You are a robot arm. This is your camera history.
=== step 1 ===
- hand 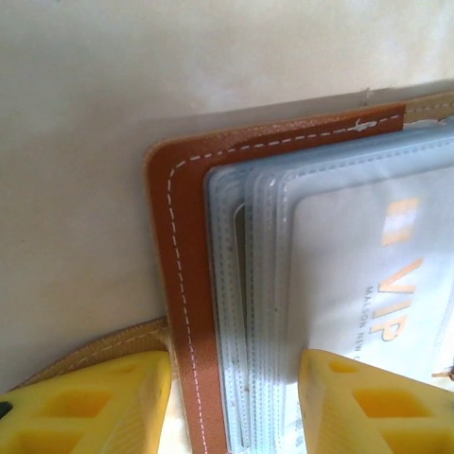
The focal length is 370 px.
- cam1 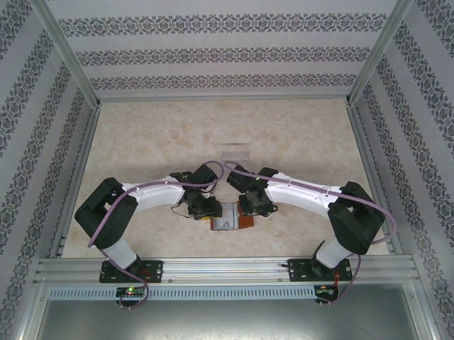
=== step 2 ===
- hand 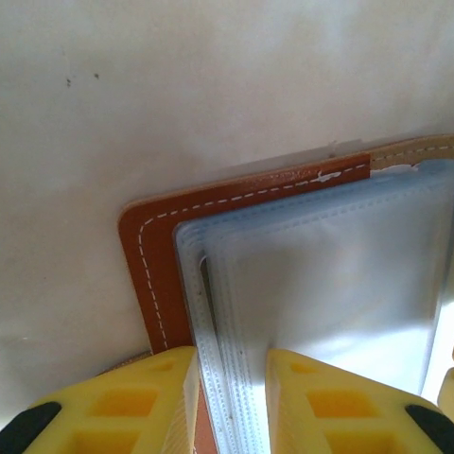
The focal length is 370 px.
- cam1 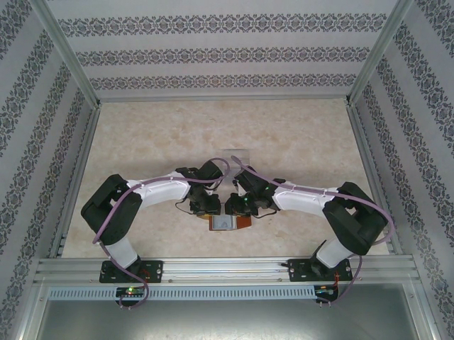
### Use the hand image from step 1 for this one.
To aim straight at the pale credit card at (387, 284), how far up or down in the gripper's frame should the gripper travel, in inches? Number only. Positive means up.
+0.9

